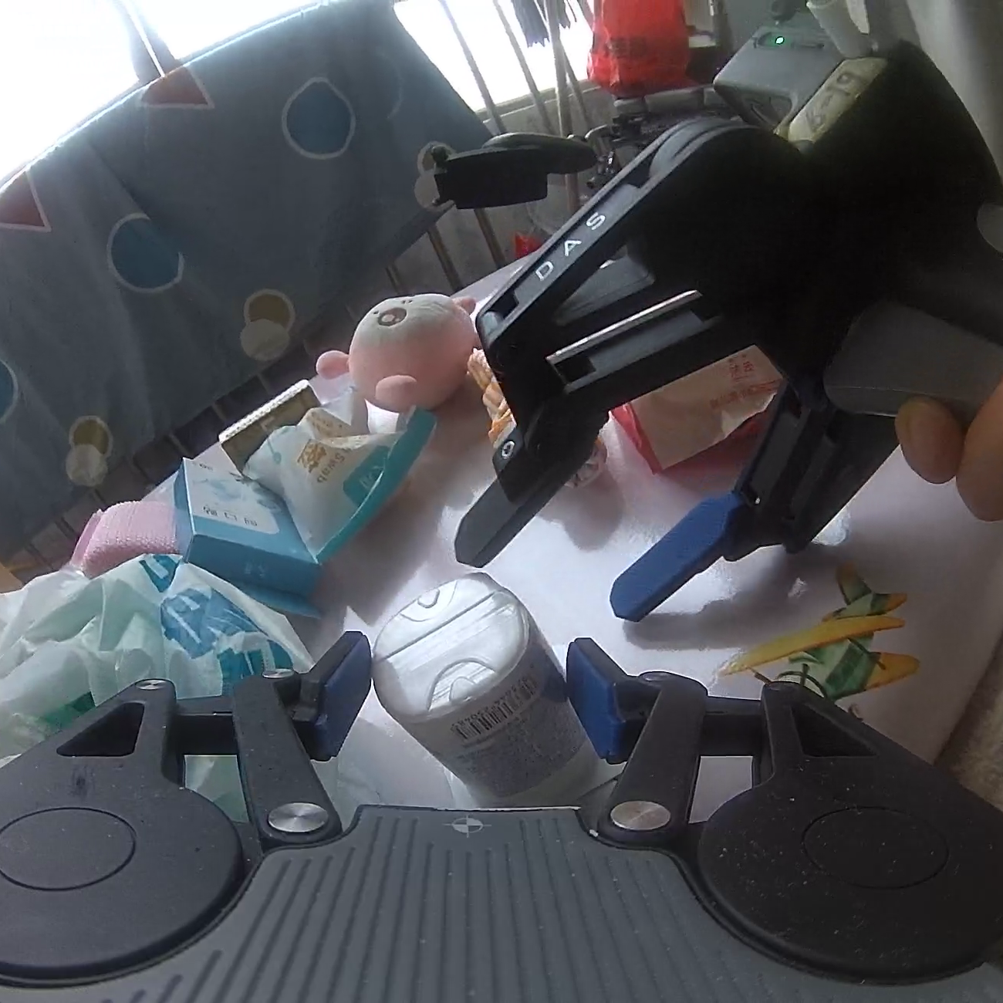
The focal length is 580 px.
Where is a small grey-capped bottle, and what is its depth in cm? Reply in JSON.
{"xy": [482, 693], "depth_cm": 12.6}
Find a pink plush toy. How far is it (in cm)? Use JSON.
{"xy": [410, 356], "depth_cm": 34.8}
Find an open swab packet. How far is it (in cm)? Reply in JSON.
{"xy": [333, 478], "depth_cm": 30.0}
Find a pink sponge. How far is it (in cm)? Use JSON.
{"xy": [109, 532], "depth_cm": 26.9}
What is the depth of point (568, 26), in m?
1.209
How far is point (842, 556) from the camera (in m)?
0.174
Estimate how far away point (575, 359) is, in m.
0.131
